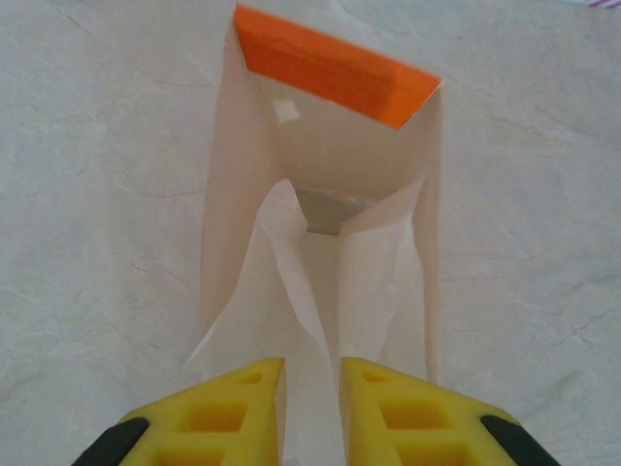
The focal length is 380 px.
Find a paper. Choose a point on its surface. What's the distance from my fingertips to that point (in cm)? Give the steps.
Where the fingertips would meet: at (312, 378), depth ≈ 9.3 cm
Paper: at (317, 298), depth ≈ 20.4 cm
Forward = object depth − fingertip depth = 20.4 − 9.3 = 11.1 cm
Right of the fingertips ≈ 0.5 cm
Down from the fingertips ≈ -0.1 cm
Distance = √(forward² + right² + down²) = √(11.1² + 0.5² + (-0.1)²) = 11.1 cm
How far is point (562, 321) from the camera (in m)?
0.22
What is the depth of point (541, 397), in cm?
20.8
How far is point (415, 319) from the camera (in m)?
0.21
